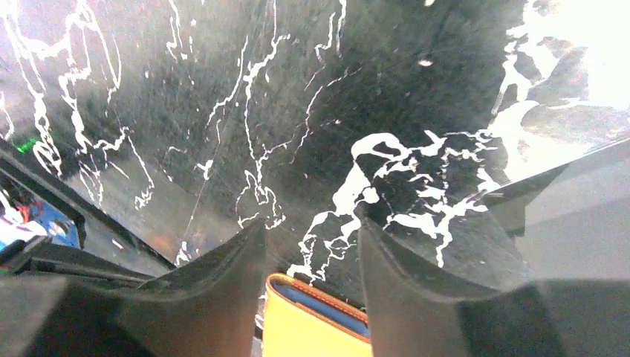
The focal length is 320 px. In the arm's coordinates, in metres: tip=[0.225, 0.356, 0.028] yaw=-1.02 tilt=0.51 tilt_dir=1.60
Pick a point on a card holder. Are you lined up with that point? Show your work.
Card holder: at (313, 327)
Where the gripper would land: (321, 208)
Offset right in the picture ≈ 0.003 m
Offset up in the picture ≈ -0.081 m
Picture right, in the arm's axes = (cos(yaw), sin(yaw)) = (cos(-1.02), sin(-1.02)) = (0.523, -0.852)
Picture up, in the arm's axes = (-sin(yaw), cos(yaw)) = (0.852, 0.523)
Move = offset right × picture right + offset up × picture up = 0.003 × (0.523, -0.852) + (-0.081) × (0.852, 0.523) = (-0.067, -0.045) m
Goal = tip + move = (0.225, 0.356) + (-0.067, -0.045) = (0.158, 0.311) m
Distance to move = √((-0.067)² + (-0.045)²) = 0.081 m
Lined up (within 0.02 m)? 0.081 ≥ 0.02, so no
